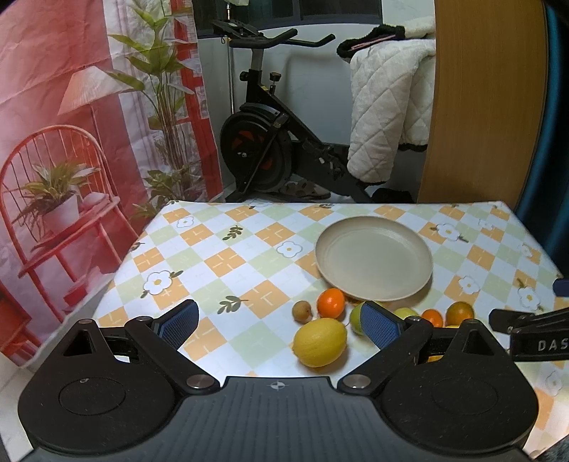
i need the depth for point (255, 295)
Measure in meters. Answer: 0.394 meters
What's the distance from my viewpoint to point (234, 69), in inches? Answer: 54.4 inches
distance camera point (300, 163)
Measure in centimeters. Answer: 128.7 centimeters
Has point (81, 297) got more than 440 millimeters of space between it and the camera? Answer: Yes
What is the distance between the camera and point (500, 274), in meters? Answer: 0.354 meters
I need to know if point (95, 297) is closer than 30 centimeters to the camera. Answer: No
